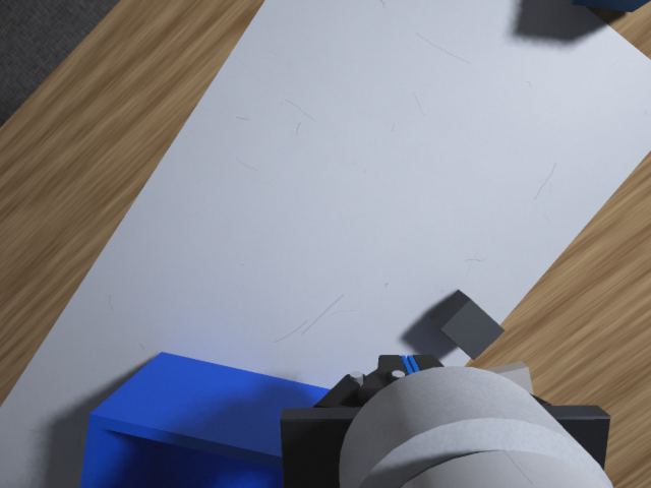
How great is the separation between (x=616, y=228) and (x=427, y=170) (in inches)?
4.43

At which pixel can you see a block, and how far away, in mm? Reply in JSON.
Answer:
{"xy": [466, 324], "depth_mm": 188}

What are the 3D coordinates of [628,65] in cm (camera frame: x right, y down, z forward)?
(16.2, -9.5, 18.7)

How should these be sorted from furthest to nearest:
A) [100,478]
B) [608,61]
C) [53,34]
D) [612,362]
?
[53,34]
[612,362]
[608,61]
[100,478]

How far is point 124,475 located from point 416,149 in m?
0.24

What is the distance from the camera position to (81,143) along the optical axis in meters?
0.20

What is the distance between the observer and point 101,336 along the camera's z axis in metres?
0.22

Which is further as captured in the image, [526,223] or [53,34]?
[53,34]

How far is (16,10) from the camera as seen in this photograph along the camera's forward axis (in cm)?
108.2

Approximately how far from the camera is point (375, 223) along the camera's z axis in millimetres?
203

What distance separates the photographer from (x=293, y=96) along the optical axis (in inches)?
7.68

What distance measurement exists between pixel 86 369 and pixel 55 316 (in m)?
0.04

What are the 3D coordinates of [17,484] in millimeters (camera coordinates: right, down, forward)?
(-207, 162, 235)

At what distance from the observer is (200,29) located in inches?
7.59

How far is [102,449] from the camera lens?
0.530ft

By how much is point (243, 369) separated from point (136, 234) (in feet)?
0.34

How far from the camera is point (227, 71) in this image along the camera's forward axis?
19.5 cm

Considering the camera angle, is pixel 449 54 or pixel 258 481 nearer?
pixel 449 54
